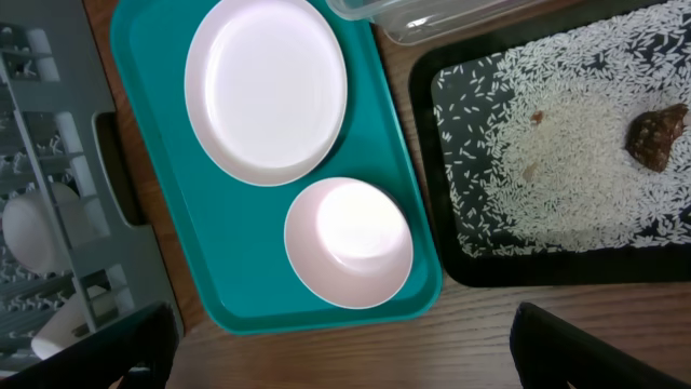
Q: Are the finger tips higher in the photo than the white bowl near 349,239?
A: No.
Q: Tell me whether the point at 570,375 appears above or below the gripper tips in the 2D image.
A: In the 2D image, the point at 570,375 is below the gripper tips.
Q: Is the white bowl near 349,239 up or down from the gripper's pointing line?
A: Go down.
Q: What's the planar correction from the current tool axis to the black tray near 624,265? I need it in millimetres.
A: It's 211 mm right and 86 mm down in the gripper's frame.
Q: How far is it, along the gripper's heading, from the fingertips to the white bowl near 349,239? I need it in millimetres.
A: It's 231 mm.
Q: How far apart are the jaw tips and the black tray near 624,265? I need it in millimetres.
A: It measures 270 mm.
